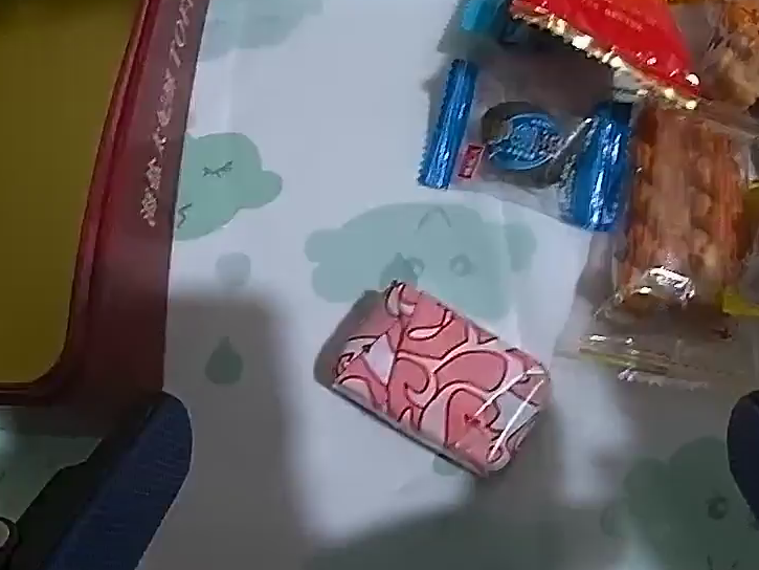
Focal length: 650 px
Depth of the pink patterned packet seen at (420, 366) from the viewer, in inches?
6.1 inches

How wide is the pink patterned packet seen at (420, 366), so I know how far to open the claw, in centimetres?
3.3 centimetres

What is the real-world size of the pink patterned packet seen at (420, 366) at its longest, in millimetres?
51 millimetres

